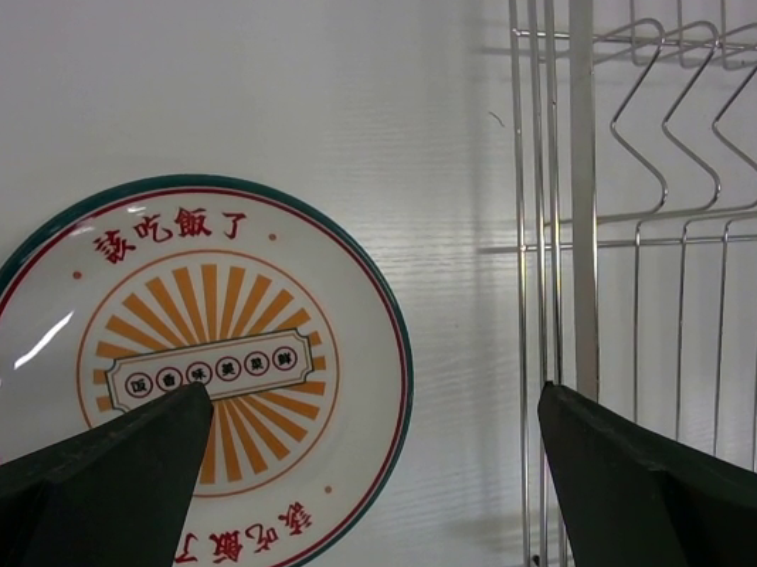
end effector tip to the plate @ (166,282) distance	16.0 cm
